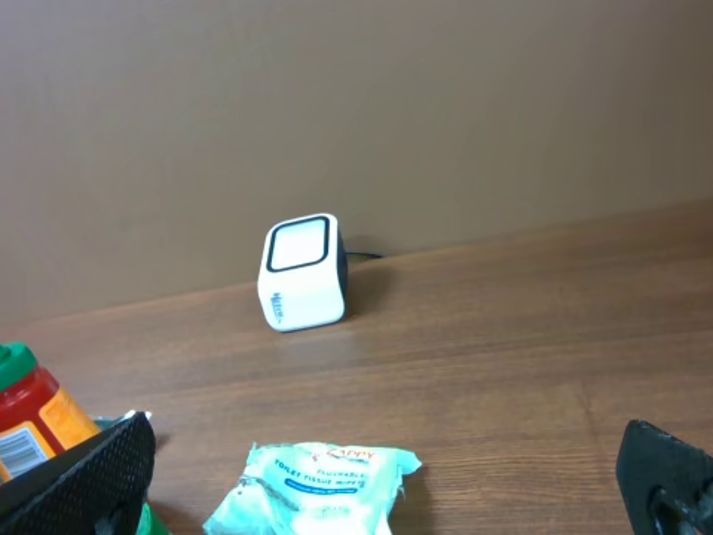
The bottle near [28, 422] is located 0.267 m from the end effector's fingertips.
Compared with the fingertips, the printed label near [69, 422] sits off to the side by 0.190 m to the left.
The along-axis distance from the fingertips to the printed label near [69, 422] works out to 0.147 m.
